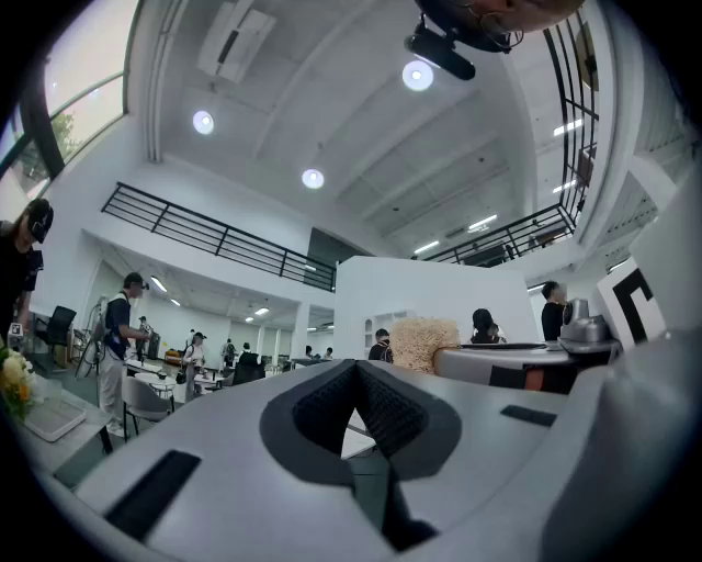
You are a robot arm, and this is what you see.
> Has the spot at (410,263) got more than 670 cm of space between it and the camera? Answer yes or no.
No
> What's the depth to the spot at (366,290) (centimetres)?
Approximately 361.0 cm
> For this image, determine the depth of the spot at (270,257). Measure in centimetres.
Approximately 367.5 cm
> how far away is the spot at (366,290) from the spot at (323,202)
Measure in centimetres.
Approximately 338.0 cm
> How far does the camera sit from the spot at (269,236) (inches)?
Approximately 151.5 in
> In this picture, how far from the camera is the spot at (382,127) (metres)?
Approximately 3.298 m
